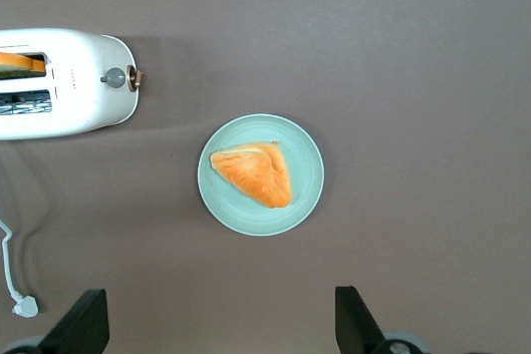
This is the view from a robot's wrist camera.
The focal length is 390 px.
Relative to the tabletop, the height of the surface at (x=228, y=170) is 0.038m.
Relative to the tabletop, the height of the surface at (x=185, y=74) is 0.000m.
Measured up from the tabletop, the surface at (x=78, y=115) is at 0.160m.
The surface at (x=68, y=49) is 0.160m above the tabletop.
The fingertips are 0.473m off the tabletop.
